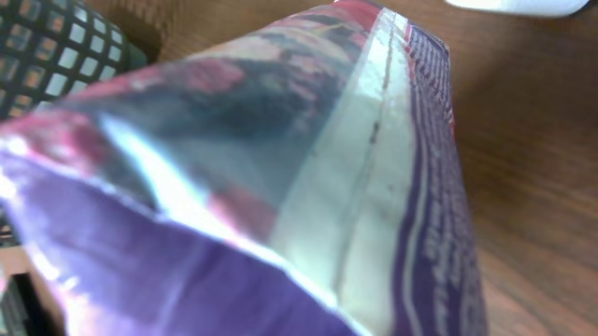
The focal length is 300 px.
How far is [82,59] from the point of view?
356 millimetres

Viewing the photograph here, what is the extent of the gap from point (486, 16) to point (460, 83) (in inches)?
2.04

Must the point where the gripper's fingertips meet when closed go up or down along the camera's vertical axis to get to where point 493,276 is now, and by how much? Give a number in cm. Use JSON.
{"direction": "down", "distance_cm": 3.4}

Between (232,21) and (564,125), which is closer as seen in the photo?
(564,125)

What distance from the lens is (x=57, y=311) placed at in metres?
0.448

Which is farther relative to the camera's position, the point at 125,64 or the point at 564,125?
the point at 125,64

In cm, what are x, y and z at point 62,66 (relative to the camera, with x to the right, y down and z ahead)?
(-26.8, -11.5, 34.4)

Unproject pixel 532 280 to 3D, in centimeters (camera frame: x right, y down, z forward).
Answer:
(14.0, 6.8, 17.9)

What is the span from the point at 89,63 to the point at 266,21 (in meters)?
0.224

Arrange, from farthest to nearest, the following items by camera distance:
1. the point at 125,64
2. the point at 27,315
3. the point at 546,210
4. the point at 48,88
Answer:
the point at 27,315
the point at 125,64
the point at 48,88
the point at 546,210

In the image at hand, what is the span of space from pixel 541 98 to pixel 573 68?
0.92 inches

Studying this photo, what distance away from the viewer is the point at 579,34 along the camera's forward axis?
0.188 m

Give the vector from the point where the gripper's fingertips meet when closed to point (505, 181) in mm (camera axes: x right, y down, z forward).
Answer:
(135, -25, 99)

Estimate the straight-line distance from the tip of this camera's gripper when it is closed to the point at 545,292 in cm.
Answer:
17.0

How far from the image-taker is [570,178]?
178 mm

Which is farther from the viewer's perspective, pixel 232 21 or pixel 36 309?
pixel 36 309

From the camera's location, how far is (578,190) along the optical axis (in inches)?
6.88

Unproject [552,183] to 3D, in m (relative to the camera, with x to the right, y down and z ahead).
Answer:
(0.155, 0.010, 0.182)

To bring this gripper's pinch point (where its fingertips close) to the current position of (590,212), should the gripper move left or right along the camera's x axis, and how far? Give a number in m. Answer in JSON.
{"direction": "right", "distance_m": 0.168}

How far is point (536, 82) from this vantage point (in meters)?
0.194

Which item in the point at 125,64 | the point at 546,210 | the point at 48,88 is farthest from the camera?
the point at 125,64

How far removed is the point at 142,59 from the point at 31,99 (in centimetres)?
14.5

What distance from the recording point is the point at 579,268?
0.169 meters

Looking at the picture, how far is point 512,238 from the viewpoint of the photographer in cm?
18.7

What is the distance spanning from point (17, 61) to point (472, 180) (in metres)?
0.440

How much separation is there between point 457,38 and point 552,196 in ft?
0.413

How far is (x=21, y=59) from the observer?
31.5 cm
